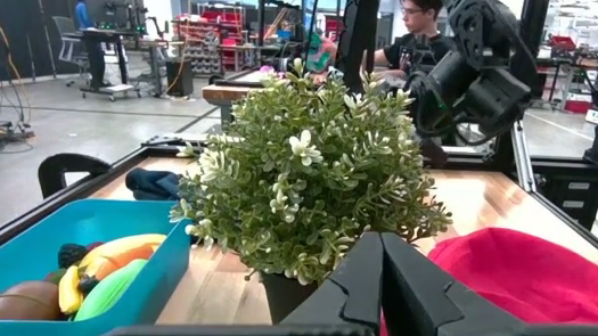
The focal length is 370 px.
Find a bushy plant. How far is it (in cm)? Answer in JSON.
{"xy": [318, 180], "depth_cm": 22.5}
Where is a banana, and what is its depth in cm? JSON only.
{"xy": [70, 294], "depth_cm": 29.9}
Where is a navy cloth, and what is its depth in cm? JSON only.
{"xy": [153, 185], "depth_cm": 53.8}
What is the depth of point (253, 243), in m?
0.219
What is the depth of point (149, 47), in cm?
457.4
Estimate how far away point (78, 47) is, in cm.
476.4
